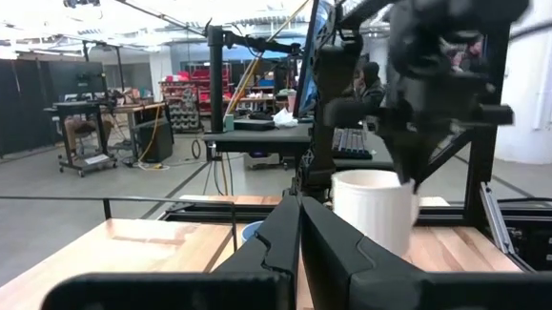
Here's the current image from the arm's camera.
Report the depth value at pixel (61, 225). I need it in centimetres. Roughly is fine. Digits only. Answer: 254
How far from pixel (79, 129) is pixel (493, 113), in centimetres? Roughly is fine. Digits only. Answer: 467
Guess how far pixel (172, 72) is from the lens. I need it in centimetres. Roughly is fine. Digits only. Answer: 493
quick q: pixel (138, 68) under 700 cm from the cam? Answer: yes
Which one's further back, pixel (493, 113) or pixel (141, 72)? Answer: pixel (141, 72)
